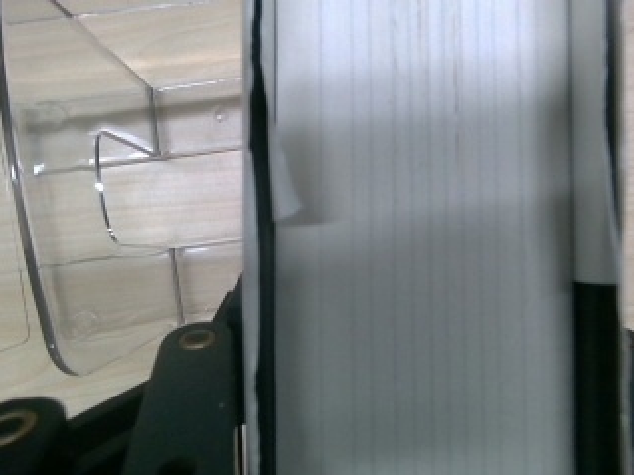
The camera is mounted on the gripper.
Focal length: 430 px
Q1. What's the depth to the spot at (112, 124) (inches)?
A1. 10.2 in

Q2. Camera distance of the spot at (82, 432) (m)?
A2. 0.063 m

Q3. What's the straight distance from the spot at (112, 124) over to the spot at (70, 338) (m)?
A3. 0.129 m

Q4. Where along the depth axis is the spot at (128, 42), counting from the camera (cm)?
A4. 26.2 cm

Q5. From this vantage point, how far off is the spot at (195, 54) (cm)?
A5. 26.1 cm

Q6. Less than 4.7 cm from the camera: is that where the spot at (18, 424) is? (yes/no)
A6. no

